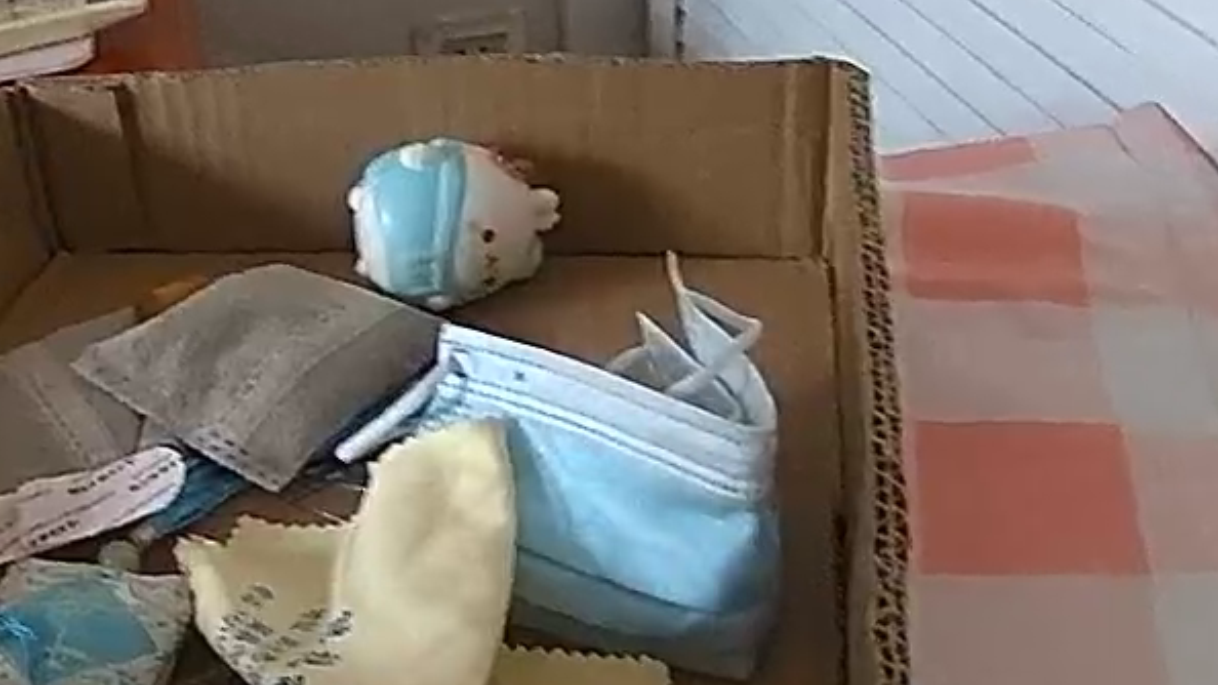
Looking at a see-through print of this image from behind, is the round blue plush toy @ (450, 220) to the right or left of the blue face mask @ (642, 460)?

Right.

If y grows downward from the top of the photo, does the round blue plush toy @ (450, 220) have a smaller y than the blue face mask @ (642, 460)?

Yes.

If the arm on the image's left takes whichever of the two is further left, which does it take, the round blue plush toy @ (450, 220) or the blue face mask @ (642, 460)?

The round blue plush toy.

